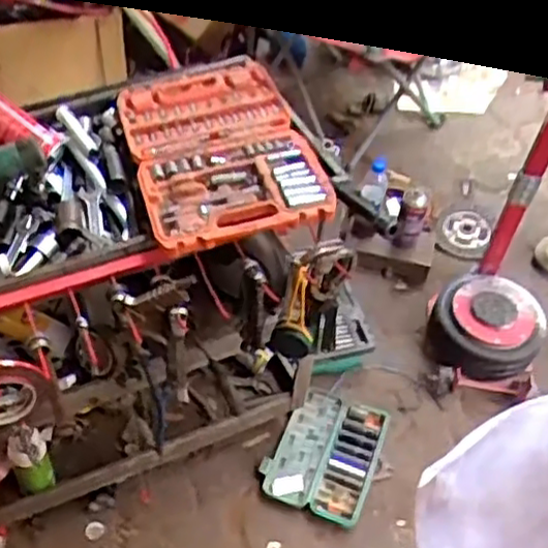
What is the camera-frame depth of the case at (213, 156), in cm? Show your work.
Edges: (139, 190), (311, 147)
Real size across the line of sight ≈ 25.9 cm
Apparent size = √((311 - 139)² + (190 - 147)²) = 177 px
Focal length ≈ 740 px
Distance = focal length · real size / apparent size = 740 · 25.9 / 177 = 108.3 cm
